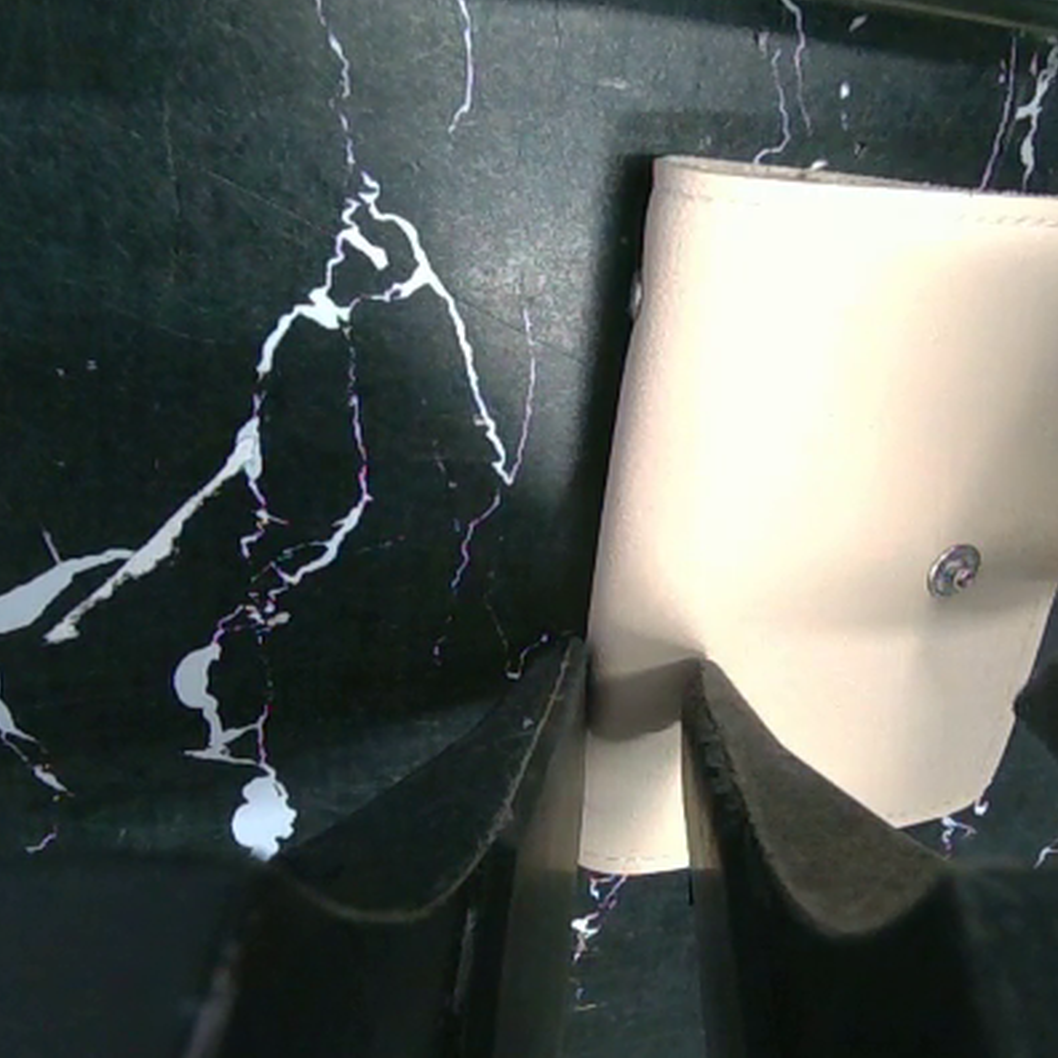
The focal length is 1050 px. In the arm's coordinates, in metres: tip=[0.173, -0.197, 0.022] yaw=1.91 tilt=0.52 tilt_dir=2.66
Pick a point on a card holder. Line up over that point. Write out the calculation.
Card holder: pixel (877, 516)
Going straight down, the gripper lands at: (630, 680)
Offset right in the picture ≈ 0.033 m
Offset up in the picture ≈ 0.023 m
Picture right, in the arm's axes = (cos(yaw), sin(yaw)) = (cos(1.91), sin(1.91)) = (-0.333, 0.943)
Picture up, in the arm's axes = (-sin(yaw), cos(yaw)) = (-0.943, -0.333)
Move = offset right · picture right + offset up · picture up = 0.033 · (-0.333, 0.943) + 0.023 · (-0.943, -0.333) = (-0.033, 0.023) m
Target = tip + move = (0.173, -0.197) + (-0.033, 0.023) = (0.140, -0.174) m
Distance to move = √((-0.033)² + 0.023²) = 0.040 m
Lined up to begin with (within 0.02 m)? 0.040 ≥ 0.02, so no
